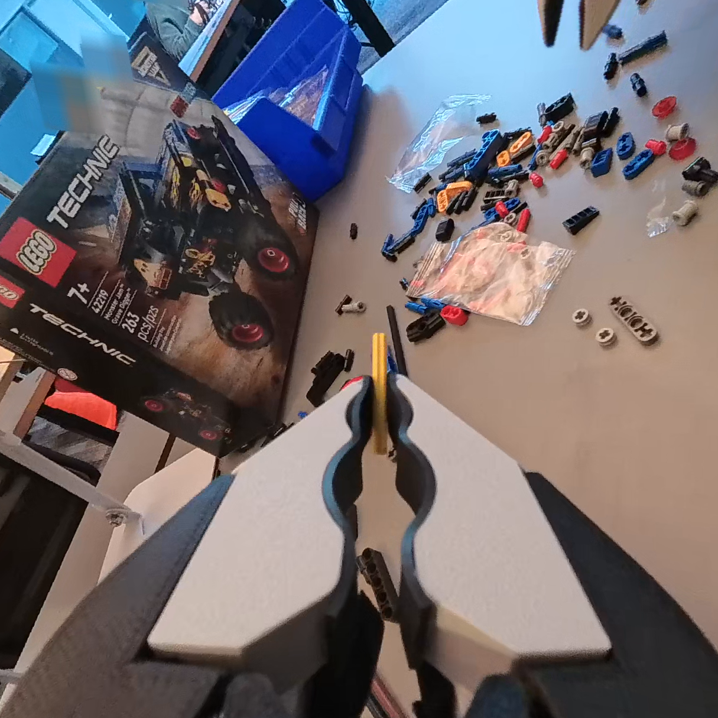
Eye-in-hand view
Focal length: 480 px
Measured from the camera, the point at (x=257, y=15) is 113.2 inches away.
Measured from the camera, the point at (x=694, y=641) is 2.2 inches away.
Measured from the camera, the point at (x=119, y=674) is 2.2 inches away.
